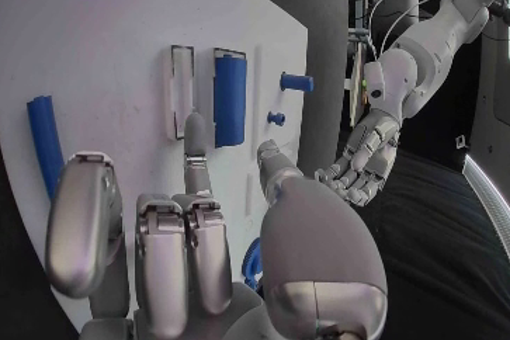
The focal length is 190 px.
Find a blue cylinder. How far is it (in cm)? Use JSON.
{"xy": [231, 70], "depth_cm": 13.3}
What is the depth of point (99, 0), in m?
0.078
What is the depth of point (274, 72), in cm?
22.0
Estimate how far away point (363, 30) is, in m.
0.999
